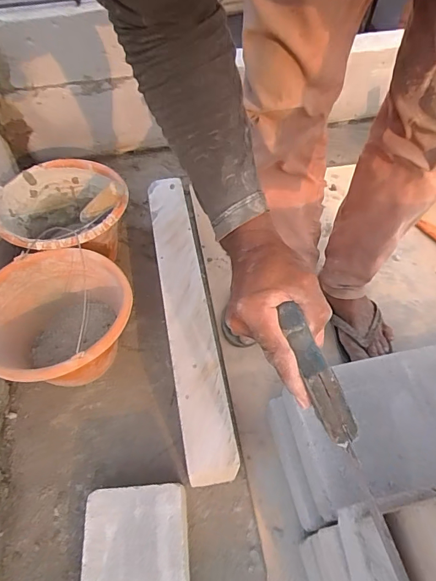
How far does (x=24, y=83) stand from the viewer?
0.927 meters

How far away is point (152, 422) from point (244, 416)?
0.168m

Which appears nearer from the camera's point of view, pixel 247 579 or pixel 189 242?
pixel 247 579

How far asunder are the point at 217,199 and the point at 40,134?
0.887 meters

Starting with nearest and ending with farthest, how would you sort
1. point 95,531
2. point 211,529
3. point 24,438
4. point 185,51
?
point 185,51
point 95,531
point 211,529
point 24,438

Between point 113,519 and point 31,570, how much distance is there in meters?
0.175

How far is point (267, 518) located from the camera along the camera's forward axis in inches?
25.42

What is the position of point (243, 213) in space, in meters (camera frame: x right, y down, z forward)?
(0.021, -0.066, 0.347)

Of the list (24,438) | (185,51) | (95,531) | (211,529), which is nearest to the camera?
(185,51)

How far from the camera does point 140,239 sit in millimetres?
994

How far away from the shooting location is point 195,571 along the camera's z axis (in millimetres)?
613

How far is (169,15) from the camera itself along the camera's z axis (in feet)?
1.027

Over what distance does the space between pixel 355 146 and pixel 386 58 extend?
23.0 centimetres

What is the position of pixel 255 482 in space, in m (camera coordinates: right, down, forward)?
(0.063, 0.326, 0.672)

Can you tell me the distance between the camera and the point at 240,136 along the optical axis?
0.356 metres

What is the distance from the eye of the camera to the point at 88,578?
0.543 meters

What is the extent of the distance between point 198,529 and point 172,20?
67.9 centimetres

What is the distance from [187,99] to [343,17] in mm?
246

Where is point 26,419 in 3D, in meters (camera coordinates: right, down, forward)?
(-0.358, 0.242, 0.744)

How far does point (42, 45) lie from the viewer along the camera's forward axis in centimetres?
88.8

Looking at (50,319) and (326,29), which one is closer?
(326,29)

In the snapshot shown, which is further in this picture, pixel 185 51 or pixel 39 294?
pixel 39 294

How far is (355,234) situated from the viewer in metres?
0.716
